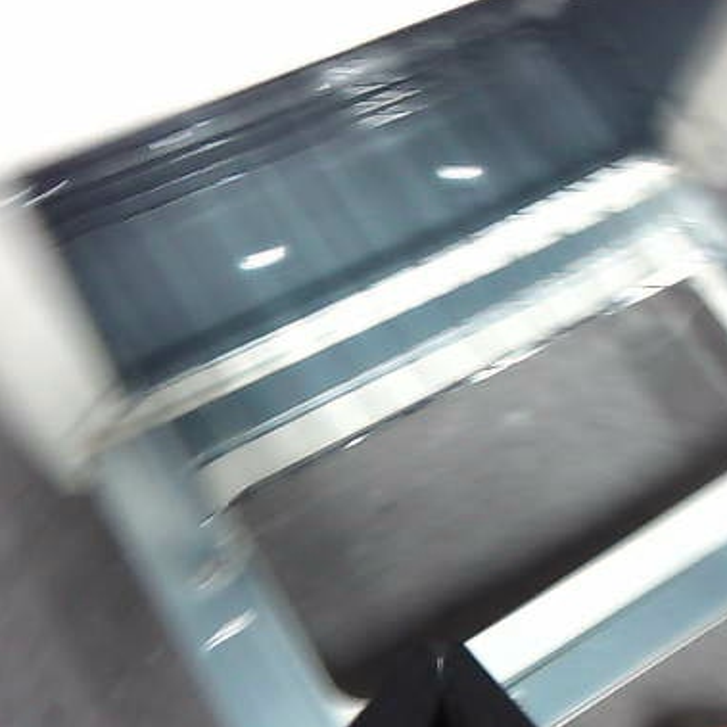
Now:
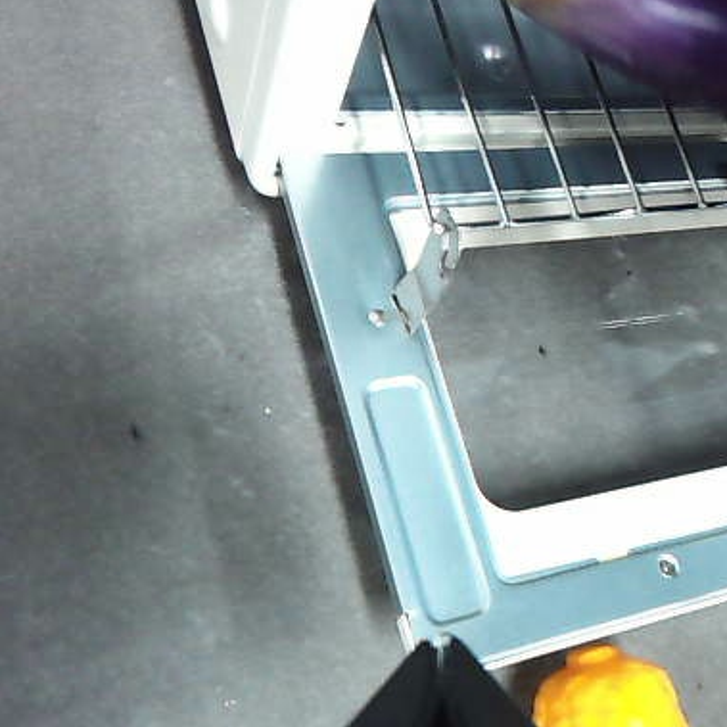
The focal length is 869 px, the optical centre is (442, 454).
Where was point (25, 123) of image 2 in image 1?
out of view
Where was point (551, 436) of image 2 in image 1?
[414, 583]
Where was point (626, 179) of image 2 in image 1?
[411, 340]
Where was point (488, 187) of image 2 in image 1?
[285, 400]
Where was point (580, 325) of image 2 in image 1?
[420, 466]
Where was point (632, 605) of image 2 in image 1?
out of view
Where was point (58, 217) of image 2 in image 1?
out of view
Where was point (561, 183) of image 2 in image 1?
[351, 369]
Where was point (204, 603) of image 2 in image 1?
out of view
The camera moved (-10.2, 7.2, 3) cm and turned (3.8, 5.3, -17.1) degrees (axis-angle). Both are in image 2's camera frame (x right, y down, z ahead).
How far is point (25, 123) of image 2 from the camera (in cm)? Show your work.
Same point in image 1: out of view, so can't triangulate
Estimated depth ≈ 29.3 cm
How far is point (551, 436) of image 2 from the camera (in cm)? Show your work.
Same point in image 1: (414, 583)
Lens distortion: small
With the camera's turn undone = (414, 583) rotated by (-3.8, -5.3, 17.1) degrees = (287, 617)
Parallax in x = 287 - 551 = -264 px
Pixels from centre = 287 - 442 = -155 px
Depth = (focal length × move right - pixels from centre × move ahead) / parallax = (869 × (-10.2) - (-155) × 3) / (-264) = (-8863.8 - (-465)) / (-264) = -8398.8 / (-264) = 31.8 cm
